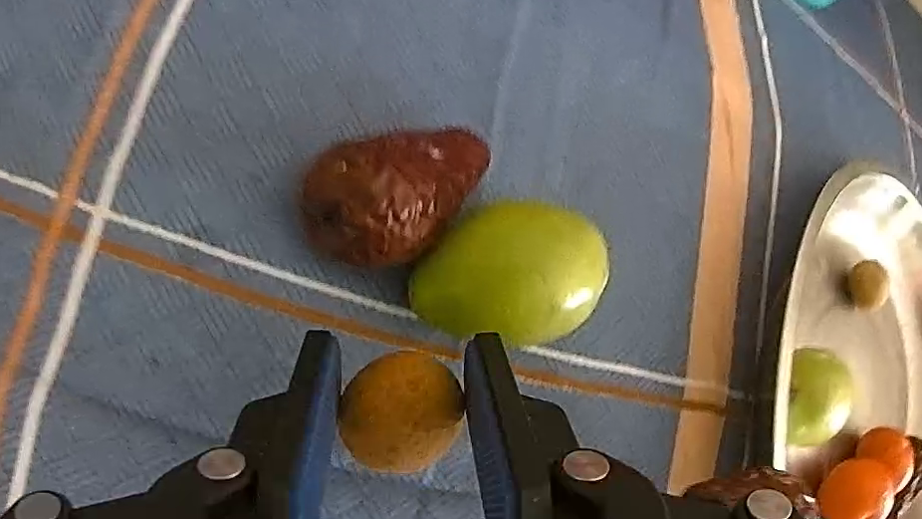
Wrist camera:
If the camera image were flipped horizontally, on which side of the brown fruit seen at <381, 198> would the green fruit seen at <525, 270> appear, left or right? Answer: left
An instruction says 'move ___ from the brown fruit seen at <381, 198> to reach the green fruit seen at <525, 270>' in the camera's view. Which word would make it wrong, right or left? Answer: left
